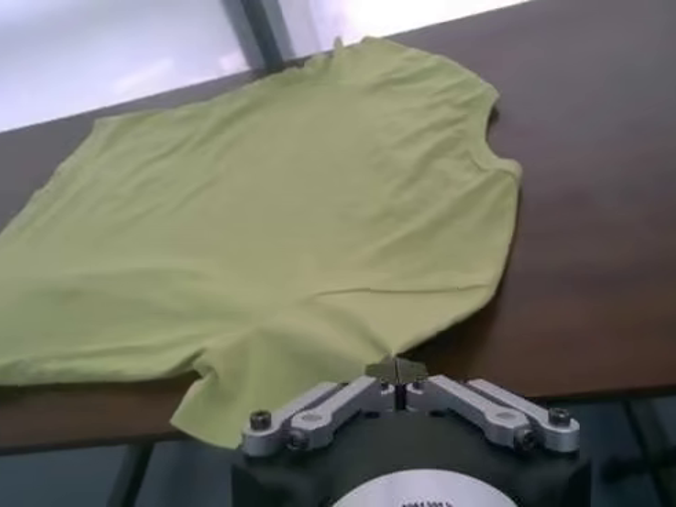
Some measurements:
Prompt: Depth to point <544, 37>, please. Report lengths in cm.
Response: 54

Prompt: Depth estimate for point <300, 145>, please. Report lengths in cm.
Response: 51

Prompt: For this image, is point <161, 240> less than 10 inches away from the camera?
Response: nope

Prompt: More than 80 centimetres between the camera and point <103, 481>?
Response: yep

